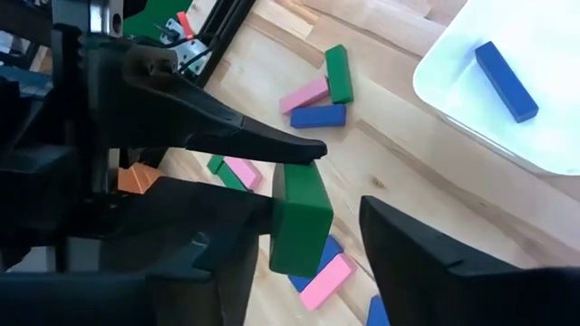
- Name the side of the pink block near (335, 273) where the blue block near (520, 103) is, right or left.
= right
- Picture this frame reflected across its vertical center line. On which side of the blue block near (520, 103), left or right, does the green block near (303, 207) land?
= right
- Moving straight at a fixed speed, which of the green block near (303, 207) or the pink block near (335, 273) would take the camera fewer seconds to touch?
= the green block
